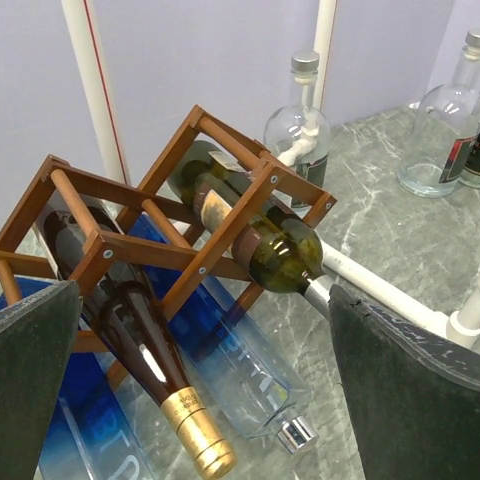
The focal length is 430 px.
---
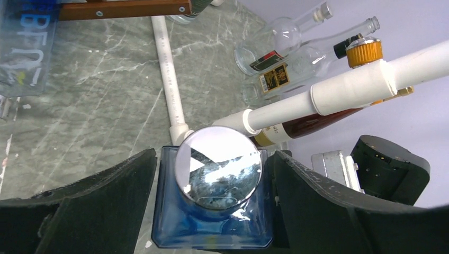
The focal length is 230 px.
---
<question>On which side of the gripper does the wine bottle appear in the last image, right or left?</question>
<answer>Right.</answer>
